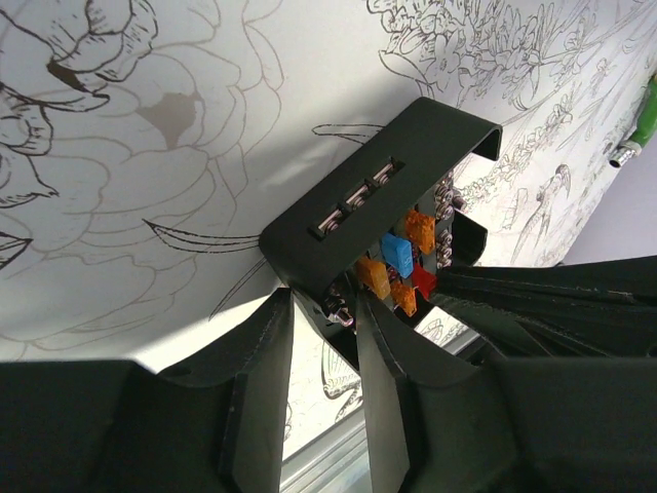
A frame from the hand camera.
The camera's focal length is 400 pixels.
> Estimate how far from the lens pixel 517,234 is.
36.3 cm.
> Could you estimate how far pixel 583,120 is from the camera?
31.6 cm.
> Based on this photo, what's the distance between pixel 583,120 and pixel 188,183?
33.0 cm.
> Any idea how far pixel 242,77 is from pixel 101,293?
6.6 cm.
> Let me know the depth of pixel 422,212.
14.5 cm.
